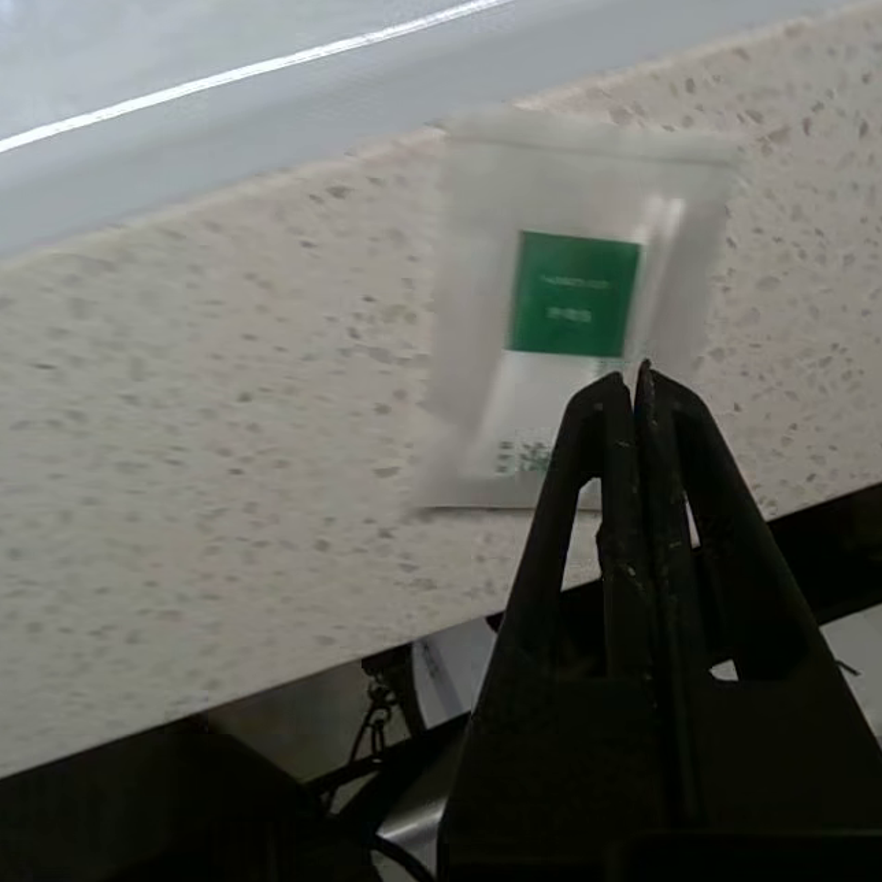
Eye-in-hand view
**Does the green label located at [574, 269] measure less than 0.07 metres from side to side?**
yes

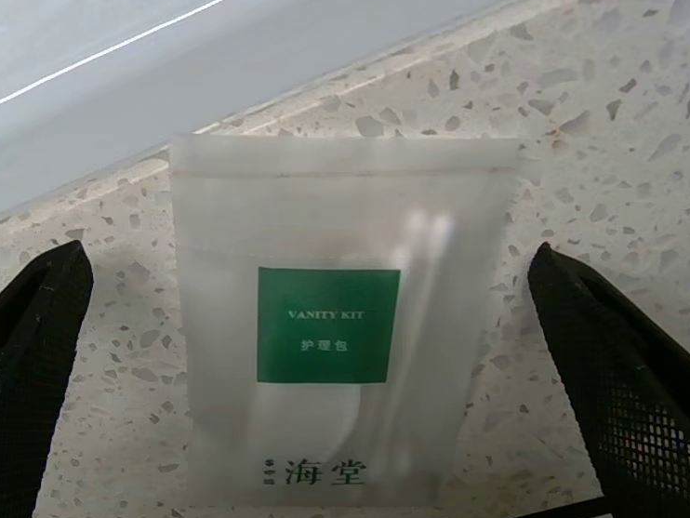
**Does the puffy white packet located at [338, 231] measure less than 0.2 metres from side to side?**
yes

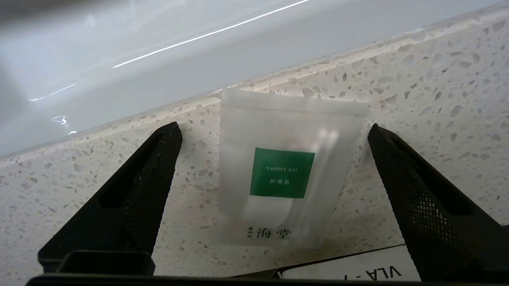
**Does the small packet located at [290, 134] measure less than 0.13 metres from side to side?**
yes

